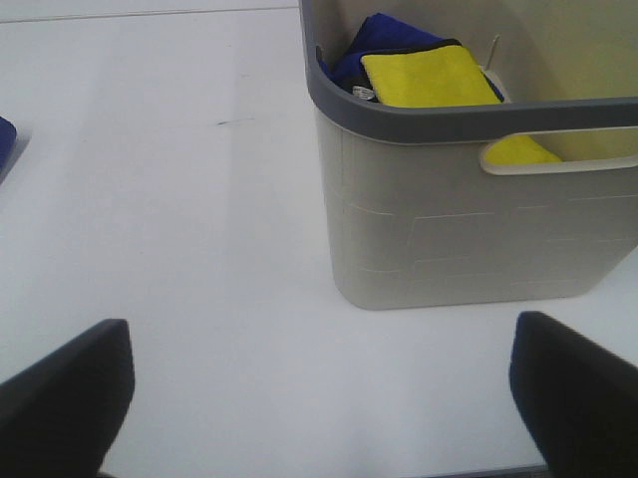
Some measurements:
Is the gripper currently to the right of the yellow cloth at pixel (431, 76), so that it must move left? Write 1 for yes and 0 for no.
0
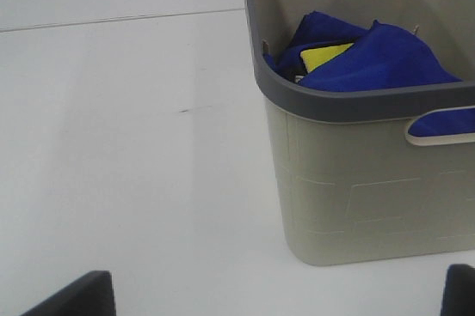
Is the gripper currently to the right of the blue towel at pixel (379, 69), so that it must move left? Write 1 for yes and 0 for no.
0
